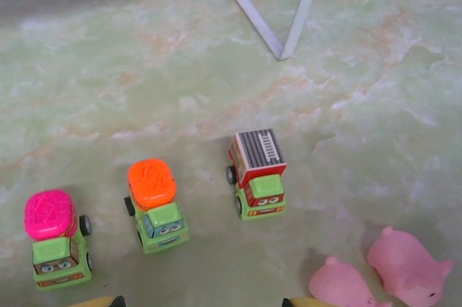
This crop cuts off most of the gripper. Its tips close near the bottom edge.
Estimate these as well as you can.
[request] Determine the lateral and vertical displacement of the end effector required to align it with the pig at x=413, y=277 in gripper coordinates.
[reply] Right by 11.8 centimetres and down by 5.7 centimetres
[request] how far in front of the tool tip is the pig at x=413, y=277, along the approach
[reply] 6.8 centimetres
